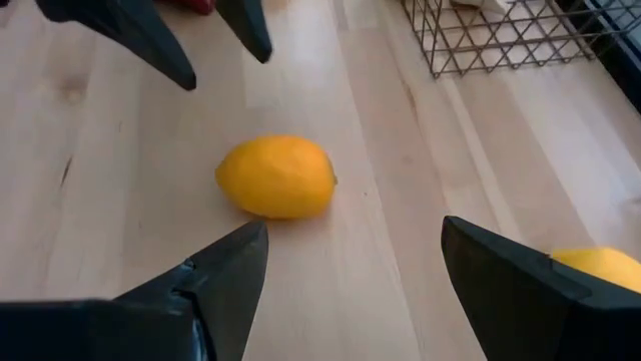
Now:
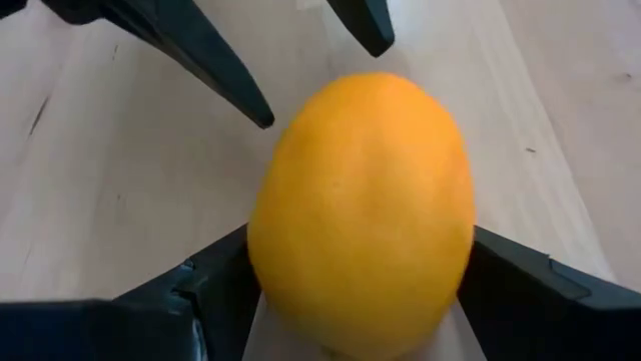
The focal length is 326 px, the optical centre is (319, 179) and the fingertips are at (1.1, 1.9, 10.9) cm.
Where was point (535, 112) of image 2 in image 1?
[368, 173]
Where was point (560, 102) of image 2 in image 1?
[380, 169]
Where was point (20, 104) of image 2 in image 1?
[49, 161]
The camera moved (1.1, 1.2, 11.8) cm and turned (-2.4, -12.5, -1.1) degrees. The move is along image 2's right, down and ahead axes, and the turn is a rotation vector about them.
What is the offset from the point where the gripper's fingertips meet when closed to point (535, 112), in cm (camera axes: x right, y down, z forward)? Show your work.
Match in image 1: (368, 173)
Lens distortion: small
Corrected for the turn = (368, 173) rotated by (2.4, 12.5, 1.1) degrees = (445, 160)
Shift in x = 445 - 535 = -90 px
Pixels from centre = 445 - 319 = 126 px
Depth = (focal length × move right - pixels from centre × move ahead) / shift = (326 × 1.1 - 126 × 11.8) / (-90) = (358.6 - 1486.8) / (-90) = -1128.2 / (-90) = 12.5 cm
Right of the camera = (x - centre x) × depth / focal length = (535 - 319) × 12.5 / 326 = 8.3 cm
Down from the camera = (y - centre y) × depth / focal length = (112 - 179) × 12.5 / 326 = -2.6 cm
Offset = (right, down, depth) - fingertips = (8.3, -2.6, 12.5) - (1.1, 1.9, 10.9) = (7.2, -4.5, 1.6) cm
If I closed now, would that point be between the fingertips? no
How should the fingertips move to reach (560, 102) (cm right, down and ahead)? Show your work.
Match in image 1: (380, 169)
Lens distortion: small
Corrected for the turn = (380, 169) rotated by (2.4, 12.5, 1.1) degrees = (459, 156)
Shift in x = 459 - 560 = -101 px
Pixels from centre = 459 - 319 = 140 px
Depth = (focal length × move right - pixels from centre × move ahead) / shift = (326 × 1.1 - 140 × 11.8) / (-101) = (358.6 - 1652) / (-101) = -1293.4 / (-101) = 12.8 cm
Right of the camera = (x - centre x) × depth / focal length = (560 - 319) × 12.8 / 326 = 9.5 cm
Down from the camera = (y - centre y) × depth / focal length = (102 - 179) × 12.8 / 326 = -3.0 cm
Offset = (right, down, depth) - fingertips = (9.5, -3.0, 12.8) - (1.1, 1.9, 10.9) = (8.4, -4.9, 1.9) cm
If I closed now, would that point be between the fingertips? no
